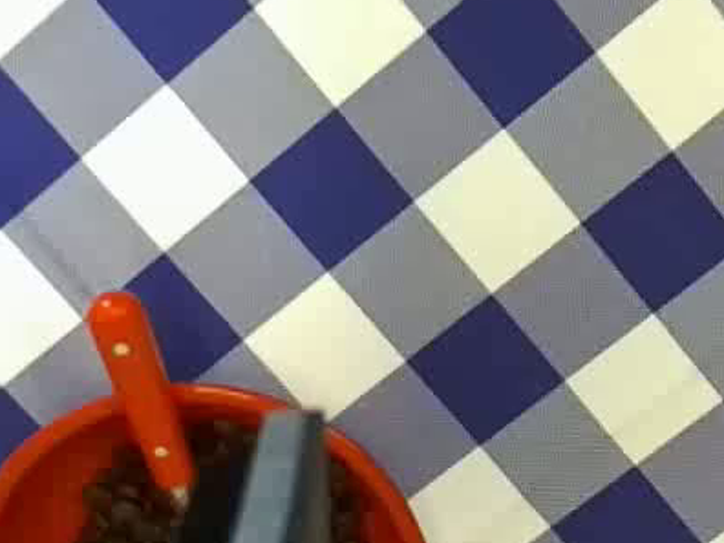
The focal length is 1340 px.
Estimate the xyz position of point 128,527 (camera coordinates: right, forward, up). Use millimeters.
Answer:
(-86, 499, -95)

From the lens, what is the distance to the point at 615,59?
0.459m

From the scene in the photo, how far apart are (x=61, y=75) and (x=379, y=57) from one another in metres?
0.109

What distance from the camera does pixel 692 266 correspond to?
477mm

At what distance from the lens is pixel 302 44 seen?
463 millimetres

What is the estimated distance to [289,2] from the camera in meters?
0.459

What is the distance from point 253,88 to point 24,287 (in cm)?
11.1

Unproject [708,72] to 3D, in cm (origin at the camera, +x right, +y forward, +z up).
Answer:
(12.0, 45.9, 6.9)

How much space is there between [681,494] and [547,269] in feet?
0.338

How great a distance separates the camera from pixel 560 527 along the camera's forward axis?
0.507 m

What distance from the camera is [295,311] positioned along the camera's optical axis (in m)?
0.489

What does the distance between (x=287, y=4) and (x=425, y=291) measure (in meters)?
0.112

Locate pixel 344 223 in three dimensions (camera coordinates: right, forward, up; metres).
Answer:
(-0.006, 0.479, 0.017)

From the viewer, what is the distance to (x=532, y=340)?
487 millimetres

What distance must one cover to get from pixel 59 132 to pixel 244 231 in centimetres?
7.2

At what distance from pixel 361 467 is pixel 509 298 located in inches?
3.38

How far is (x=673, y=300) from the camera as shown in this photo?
0.481 meters

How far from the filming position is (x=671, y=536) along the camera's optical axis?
505mm
